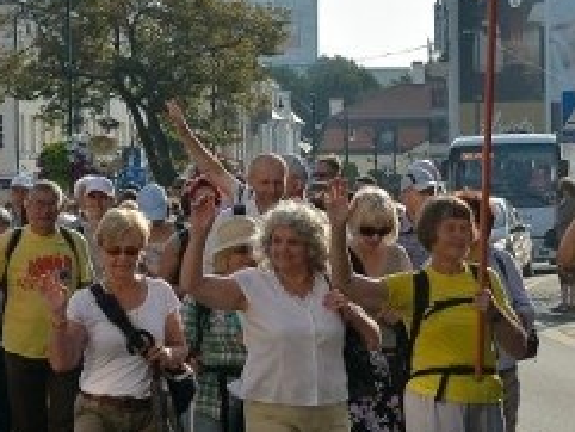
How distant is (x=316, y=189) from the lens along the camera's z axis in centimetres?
1614

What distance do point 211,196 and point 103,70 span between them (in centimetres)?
5243

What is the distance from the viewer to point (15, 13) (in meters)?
64.3

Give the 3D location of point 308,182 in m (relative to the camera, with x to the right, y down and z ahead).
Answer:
(0.14, -0.21, 16.70)

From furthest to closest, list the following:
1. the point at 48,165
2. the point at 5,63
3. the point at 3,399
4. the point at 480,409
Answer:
the point at 5,63 > the point at 48,165 > the point at 3,399 > the point at 480,409

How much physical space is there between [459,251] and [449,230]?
0.33 ft

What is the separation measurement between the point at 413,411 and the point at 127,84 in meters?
55.9

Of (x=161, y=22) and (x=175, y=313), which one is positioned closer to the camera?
(x=175, y=313)

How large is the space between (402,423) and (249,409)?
2.09 metres

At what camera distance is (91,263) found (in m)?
16.3

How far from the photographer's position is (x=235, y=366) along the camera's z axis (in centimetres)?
1185

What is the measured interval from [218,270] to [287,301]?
1.07 m

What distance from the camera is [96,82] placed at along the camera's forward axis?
64.4 metres

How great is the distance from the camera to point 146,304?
436 inches

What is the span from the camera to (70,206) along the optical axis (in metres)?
23.8

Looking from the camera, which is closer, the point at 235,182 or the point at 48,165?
the point at 235,182

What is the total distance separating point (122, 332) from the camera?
10.9 meters

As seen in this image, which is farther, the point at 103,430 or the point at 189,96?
the point at 189,96

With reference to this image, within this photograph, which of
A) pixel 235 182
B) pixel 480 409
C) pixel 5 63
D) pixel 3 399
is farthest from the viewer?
pixel 5 63

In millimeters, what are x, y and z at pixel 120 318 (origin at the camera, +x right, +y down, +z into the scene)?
(-695, 427, 10904)

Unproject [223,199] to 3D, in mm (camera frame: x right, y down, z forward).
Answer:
(-318, -83, 12971)

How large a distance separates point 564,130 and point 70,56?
18380 mm

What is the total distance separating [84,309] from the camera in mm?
11030
